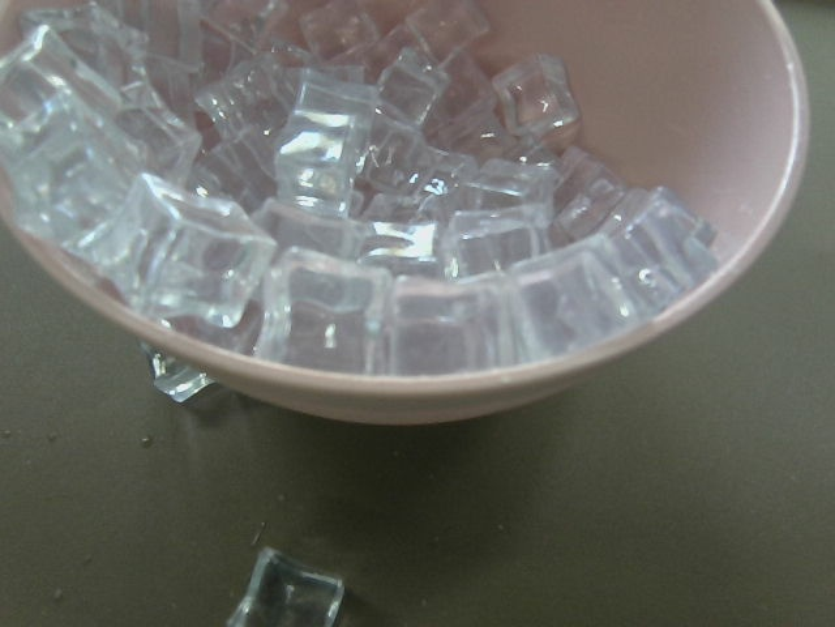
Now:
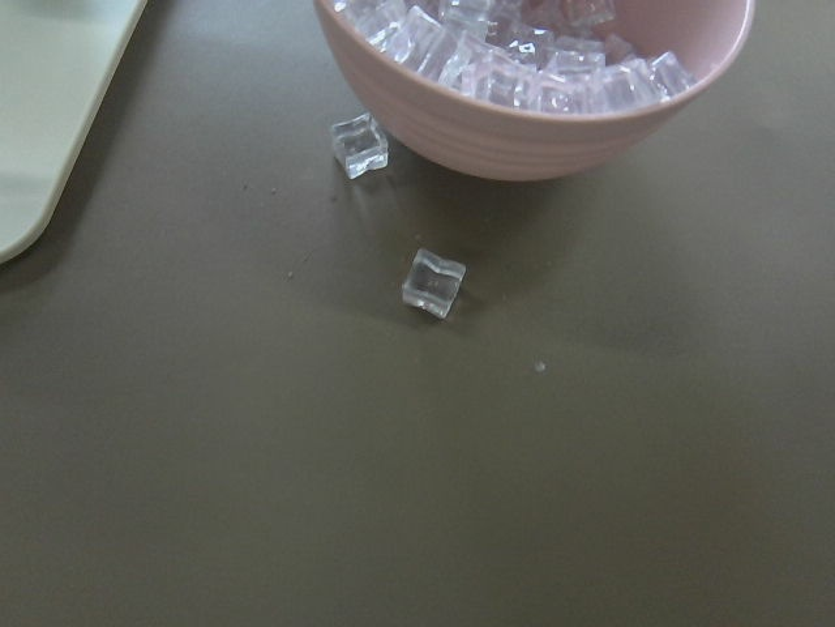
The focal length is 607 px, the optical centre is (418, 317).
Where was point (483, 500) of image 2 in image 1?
out of view
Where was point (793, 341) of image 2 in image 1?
out of view
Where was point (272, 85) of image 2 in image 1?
hidden
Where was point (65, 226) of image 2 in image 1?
out of view
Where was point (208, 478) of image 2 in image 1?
out of view
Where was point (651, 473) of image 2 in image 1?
out of view
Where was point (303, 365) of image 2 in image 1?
out of view
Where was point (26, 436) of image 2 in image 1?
out of view
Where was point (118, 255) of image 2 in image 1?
out of view
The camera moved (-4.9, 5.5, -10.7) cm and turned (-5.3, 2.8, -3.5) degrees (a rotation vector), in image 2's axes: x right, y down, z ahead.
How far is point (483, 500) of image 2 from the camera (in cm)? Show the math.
Match in image 1: out of view, so can't triangulate
Estimated depth ≈ 26.1 cm
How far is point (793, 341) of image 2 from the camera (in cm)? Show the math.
Match in image 1: out of view, so can't triangulate
Estimated depth ≈ 30.8 cm
